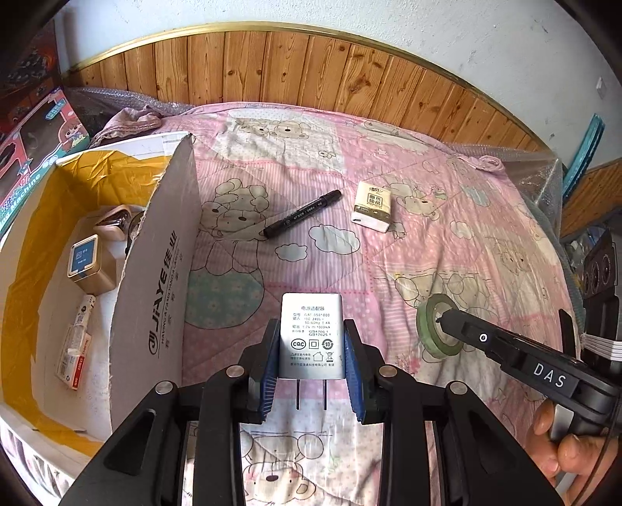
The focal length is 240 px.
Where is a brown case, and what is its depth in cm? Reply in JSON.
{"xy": [113, 223], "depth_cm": 23.4}
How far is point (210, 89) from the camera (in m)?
0.421
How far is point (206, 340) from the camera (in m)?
0.212
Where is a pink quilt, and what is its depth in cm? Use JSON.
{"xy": [447, 218], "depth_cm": 38.5}
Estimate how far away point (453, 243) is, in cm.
35.2
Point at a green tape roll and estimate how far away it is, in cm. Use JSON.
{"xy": [429, 331], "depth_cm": 14.3}
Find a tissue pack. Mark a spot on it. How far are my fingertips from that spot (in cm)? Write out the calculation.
Where the fingertips would meet: pixel (310, 326), depth ≈ 13.1 cm
Tissue pack: pixel (372, 206), depth ≈ 31.8 cm
Forward = object depth - fingertip depth = 31.8 - 13.1 = 18.7 cm
Right of the fingertips ≈ 8.5 cm
Down from the fingertips ≈ -11.4 cm
Straight-line distance = √(forward² + right² + down²) = √(18.7² + 8.5² + (-11.4)²) = 23.5 cm
